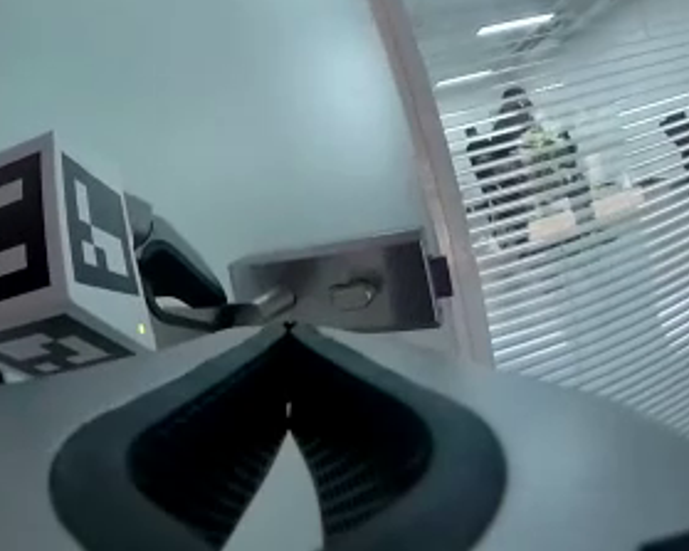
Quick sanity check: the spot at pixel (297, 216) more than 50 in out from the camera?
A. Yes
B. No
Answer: B
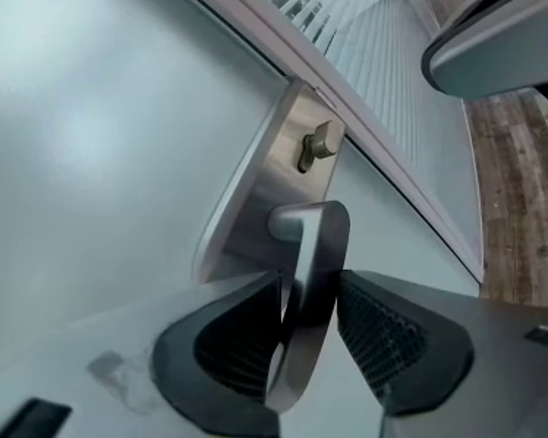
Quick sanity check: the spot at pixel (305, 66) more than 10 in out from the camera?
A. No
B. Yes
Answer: A
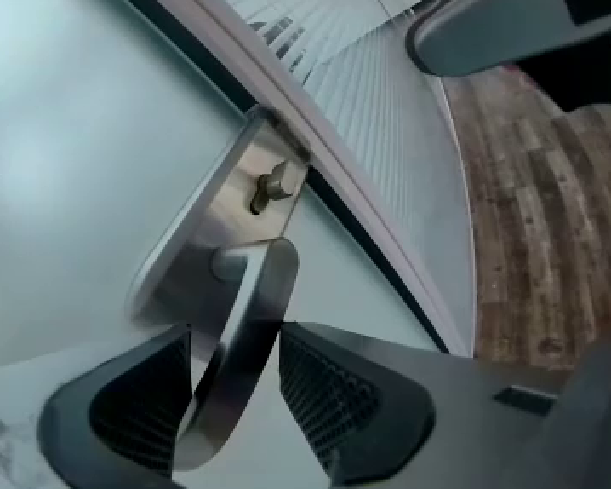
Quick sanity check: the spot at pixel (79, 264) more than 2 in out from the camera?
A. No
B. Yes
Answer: B
